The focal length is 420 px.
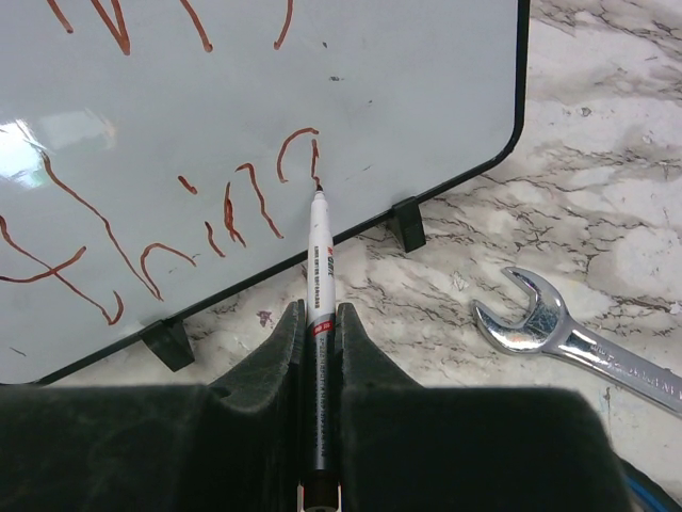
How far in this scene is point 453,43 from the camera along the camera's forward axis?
0.578 feet

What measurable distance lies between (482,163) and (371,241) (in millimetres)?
76

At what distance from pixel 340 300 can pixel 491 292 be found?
8.7cm

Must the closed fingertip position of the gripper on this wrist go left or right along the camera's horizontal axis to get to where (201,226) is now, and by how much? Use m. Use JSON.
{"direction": "left", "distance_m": 0.057}

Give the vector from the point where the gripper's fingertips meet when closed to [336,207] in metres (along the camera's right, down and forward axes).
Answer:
(0.002, -0.045, 0.057)

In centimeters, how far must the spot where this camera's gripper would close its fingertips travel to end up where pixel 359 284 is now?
9.7

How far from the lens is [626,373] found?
0.221 metres

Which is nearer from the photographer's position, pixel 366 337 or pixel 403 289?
pixel 366 337

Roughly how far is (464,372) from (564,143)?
0.525 feet

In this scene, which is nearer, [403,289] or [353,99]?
[353,99]

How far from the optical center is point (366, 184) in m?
0.203

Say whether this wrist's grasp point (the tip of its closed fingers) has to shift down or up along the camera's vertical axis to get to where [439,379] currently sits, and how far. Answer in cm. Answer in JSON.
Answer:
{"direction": "down", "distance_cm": 4.6}

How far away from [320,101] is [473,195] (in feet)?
0.421

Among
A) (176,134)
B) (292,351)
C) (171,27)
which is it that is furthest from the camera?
(176,134)

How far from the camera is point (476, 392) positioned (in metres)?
0.033

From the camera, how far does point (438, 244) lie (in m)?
0.250

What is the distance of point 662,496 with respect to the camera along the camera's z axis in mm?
193

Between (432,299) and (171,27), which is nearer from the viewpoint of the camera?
(171,27)

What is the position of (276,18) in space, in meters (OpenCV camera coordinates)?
(-0.024, -0.084, 0.144)

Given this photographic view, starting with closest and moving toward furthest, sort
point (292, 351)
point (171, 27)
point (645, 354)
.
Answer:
point (292, 351) → point (171, 27) → point (645, 354)

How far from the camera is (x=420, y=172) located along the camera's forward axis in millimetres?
212

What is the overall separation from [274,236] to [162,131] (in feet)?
0.229

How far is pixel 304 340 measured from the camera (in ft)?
0.364

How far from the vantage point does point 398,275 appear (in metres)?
0.245

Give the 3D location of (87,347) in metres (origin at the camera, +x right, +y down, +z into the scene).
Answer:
(-0.127, 0.043, 0.204)

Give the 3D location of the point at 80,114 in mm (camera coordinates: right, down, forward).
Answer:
(-90, -49, 140)

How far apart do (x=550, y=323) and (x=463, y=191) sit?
9.2 cm
